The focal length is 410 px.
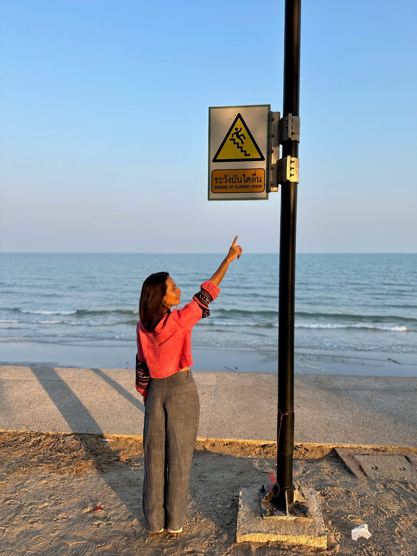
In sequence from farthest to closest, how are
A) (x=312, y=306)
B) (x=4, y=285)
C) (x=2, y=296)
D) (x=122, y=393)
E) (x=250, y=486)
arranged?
(x=4, y=285), (x=2, y=296), (x=312, y=306), (x=122, y=393), (x=250, y=486)

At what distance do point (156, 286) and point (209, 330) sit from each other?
12250mm

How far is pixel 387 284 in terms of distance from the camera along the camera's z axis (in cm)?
3716

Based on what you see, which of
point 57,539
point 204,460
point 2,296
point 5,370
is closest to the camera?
point 57,539

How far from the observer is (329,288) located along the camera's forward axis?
114 feet

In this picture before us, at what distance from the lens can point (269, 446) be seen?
4.05m

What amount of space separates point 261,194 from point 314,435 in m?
2.68

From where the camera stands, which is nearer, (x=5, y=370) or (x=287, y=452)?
(x=287, y=452)

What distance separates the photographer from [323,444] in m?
3.97

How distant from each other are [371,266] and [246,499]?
68.5m

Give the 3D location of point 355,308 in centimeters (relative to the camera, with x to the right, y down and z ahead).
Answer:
(839, 171, 2339)

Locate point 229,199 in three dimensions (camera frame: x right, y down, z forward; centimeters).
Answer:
(14, -53, 278)

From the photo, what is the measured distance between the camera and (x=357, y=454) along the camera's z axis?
384cm

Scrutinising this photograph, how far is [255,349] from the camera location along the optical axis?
11.2m

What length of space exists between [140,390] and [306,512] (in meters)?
1.39

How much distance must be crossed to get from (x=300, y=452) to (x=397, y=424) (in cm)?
122

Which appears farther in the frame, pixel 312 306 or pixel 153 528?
pixel 312 306

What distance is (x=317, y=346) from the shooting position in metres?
11.9

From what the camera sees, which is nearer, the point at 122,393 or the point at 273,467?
the point at 273,467

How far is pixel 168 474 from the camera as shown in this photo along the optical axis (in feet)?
8.88

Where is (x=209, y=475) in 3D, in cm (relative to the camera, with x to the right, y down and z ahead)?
(1, 173, 358)

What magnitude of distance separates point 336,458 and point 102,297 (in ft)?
85.4

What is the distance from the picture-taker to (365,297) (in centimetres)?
2833
